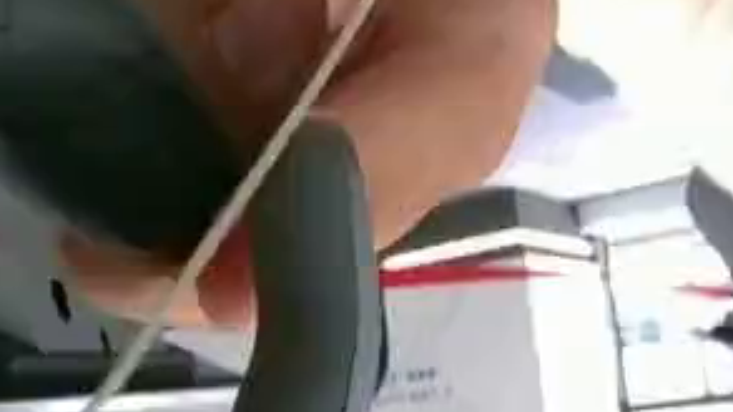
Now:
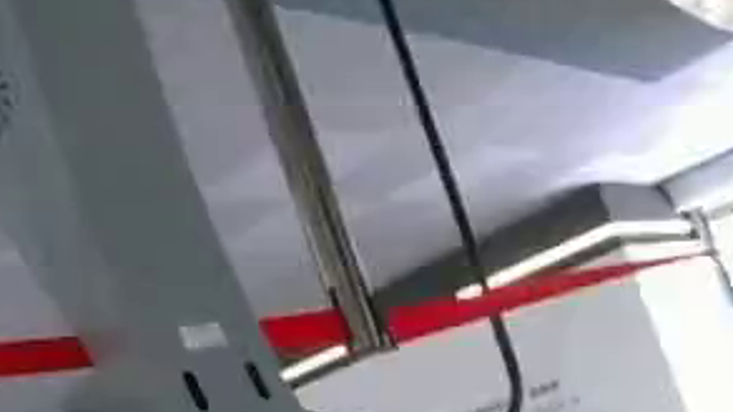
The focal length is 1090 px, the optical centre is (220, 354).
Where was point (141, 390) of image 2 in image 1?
[7, 289]
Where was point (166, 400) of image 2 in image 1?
[30, 303]
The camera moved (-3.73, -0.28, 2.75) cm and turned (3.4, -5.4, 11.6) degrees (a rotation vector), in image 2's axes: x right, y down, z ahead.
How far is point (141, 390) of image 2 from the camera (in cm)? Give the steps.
Same point in image 1: (7, 289)
Lens distortion: small
With the camera's turn undone = (7, 289) rotated by (-3.4, 5.4, -11.6) degrees = (109, 387)
Disparity in x = 109 − 141 = -32 px
Pixels from centre = 109 − 220 = -111 px
Depth = (focal length × move right − pixels from centre × move ahead) / disparity = (1090 × (-3.73) − (-111) × 2.75) / (-32) = (-4065.7 − (-305.25)) / (-32) = -3760.45 / (-32) = 117.5 cm
